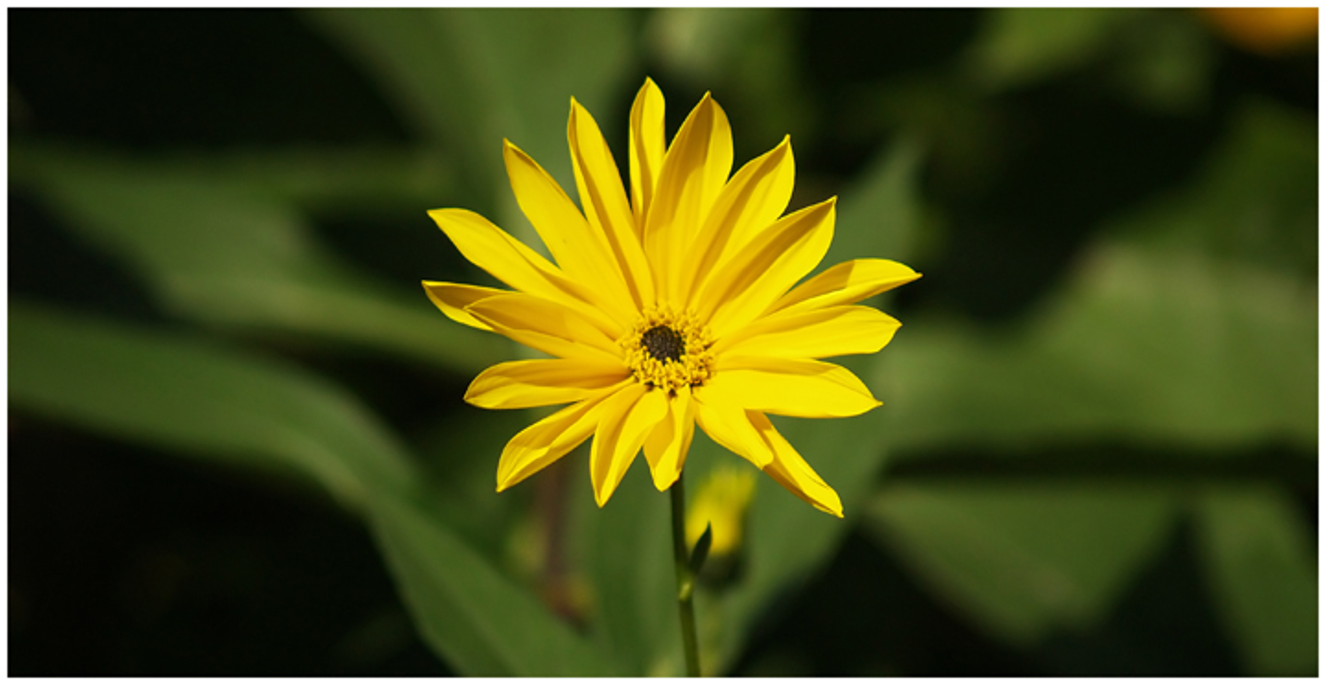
What's the distance to the thin green stalk from the camera position? Use inches. 8.4 inches
What's the distance to the flower disk florets from the camera position? Use inches. 8.5 inches
What's the distance to point (689, 203) from the camera position? Use inches. 8.4 inches
What's the distance to the yellow petal located at (608, 201) from the camera position? Use inches. 8.3 inches
What's the distance to the yellow flower located at (667, 304) from the camera position? Use inches. 8.7 inches
What's the distance to point (704, 315) from the camera position? Use inches. 8.7 inches
